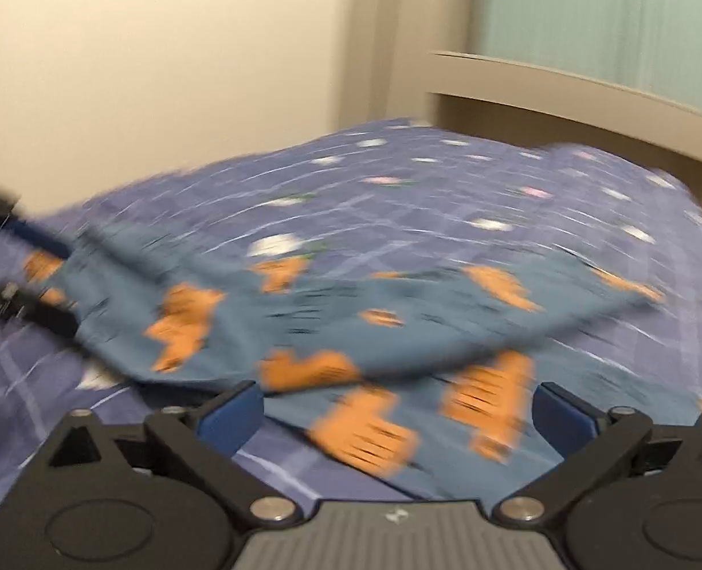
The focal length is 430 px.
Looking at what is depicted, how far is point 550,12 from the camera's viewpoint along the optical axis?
1688 mm

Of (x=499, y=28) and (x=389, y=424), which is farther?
(x=499, y=28)

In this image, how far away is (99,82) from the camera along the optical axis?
1.101 m

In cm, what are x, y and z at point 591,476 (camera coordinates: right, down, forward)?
(4.0, 3.3, 5.9)

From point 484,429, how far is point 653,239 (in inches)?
20.53

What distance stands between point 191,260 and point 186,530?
1.049ft

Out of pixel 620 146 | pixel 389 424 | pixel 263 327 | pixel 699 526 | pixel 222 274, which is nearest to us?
pixel 699 526

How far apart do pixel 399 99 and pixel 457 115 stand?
0.947ft

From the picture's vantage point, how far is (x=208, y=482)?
0.063 metres

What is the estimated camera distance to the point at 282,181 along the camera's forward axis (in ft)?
2.157

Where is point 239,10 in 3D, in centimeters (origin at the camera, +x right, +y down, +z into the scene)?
(-47.8, -108.6, 140.7)

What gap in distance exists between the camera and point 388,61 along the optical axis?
1.836 m

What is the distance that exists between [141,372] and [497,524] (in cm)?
24.8

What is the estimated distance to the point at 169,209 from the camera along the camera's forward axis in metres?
0.519

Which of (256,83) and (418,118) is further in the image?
(418,118)

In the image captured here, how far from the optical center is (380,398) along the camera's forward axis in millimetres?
236

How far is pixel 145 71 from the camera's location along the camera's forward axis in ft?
4.004

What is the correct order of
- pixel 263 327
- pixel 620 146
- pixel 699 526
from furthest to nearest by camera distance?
pixel 620 146, pixel 263 327, pixel 699 526

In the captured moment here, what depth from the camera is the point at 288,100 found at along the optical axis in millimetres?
1841

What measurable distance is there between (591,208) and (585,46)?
1.678m

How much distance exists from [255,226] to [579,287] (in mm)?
352

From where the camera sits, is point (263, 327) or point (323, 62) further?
point (323, 62)

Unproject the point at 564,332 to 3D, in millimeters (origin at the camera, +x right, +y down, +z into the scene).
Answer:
(163, 37, 296)
